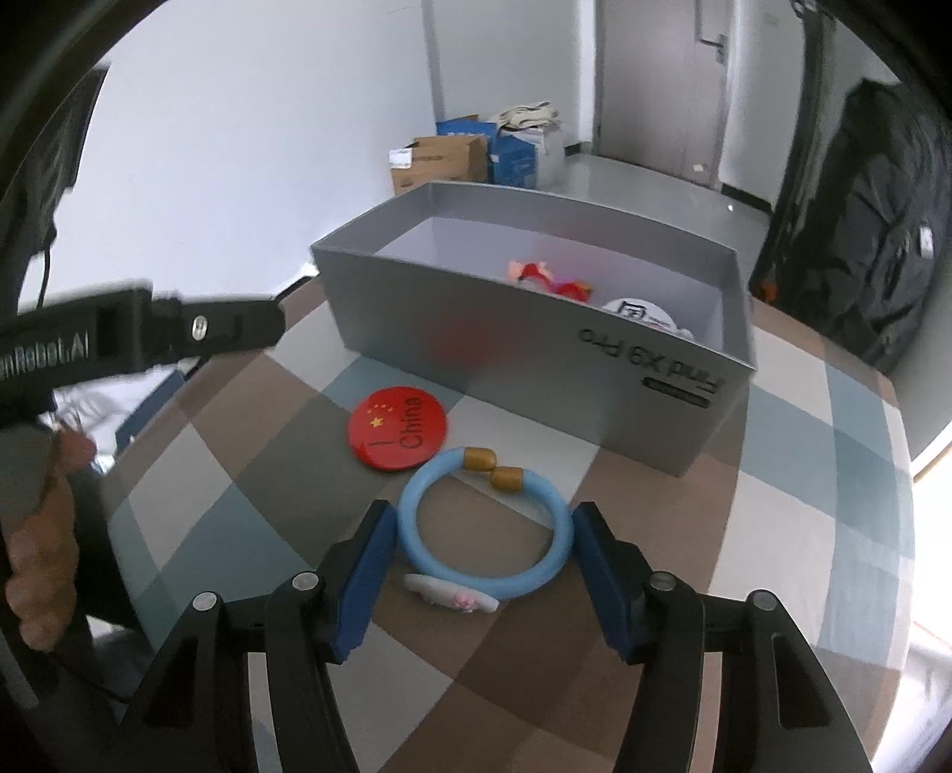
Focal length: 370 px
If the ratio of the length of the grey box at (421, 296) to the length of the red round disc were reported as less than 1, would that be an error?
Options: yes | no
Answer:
yes
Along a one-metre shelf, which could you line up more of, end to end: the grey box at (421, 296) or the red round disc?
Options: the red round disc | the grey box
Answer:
the red round disc
